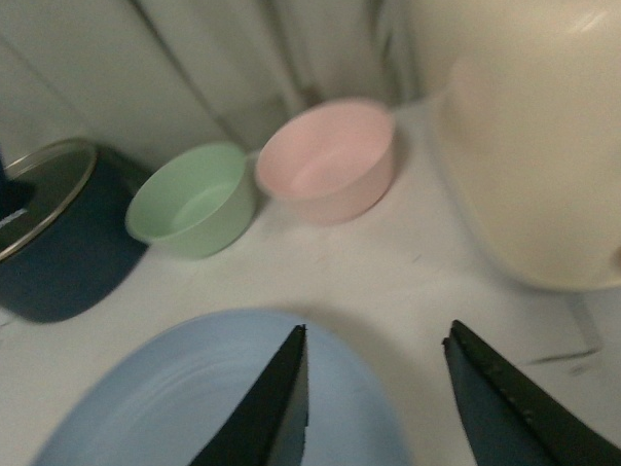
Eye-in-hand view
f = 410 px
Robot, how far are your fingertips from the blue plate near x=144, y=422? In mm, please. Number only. 234
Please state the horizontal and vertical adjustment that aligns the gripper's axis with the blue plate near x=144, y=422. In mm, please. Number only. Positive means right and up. [-129, -170]
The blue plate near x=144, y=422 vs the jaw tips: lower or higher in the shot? lower
